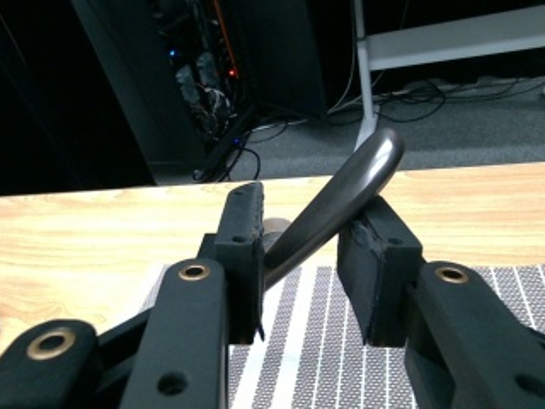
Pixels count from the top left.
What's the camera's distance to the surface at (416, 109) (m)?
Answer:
1.709 metres
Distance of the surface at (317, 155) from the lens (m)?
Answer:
1.604 metres
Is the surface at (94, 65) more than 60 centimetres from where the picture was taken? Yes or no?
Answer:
Yes
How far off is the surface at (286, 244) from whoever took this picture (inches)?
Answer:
3.7 inches
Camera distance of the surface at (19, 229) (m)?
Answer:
0.447 metres
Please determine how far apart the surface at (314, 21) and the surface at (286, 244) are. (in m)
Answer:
1.428 metres
